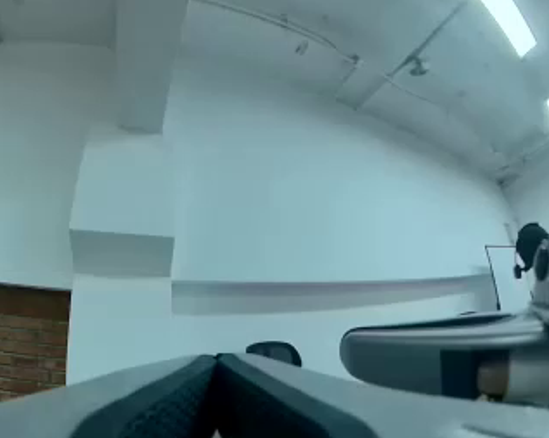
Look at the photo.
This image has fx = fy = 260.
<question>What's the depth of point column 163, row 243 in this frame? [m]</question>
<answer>About 0.95 meters from the camera.</answer>
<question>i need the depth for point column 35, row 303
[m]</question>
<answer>It's about 0.85 meters away.</answer>
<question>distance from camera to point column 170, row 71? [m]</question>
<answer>0.86 meters from the camera.</answer>
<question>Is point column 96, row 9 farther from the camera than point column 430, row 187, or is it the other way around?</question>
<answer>That would be point column 430, row 187.</answer>
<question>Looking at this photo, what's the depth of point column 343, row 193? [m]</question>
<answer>The camera is 1.88 meters from point column 343, row 193.</answer>
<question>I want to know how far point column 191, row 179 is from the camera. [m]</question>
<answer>Close to 1.32 meters.</answer>
